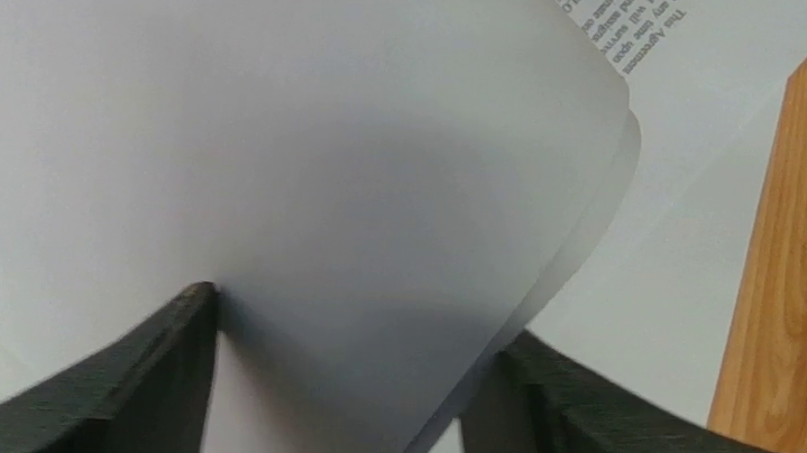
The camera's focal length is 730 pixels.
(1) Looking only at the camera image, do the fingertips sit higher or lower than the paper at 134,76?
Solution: lower
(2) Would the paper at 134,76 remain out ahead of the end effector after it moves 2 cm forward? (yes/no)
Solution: yes
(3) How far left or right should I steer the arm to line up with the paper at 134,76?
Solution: 5 cm left
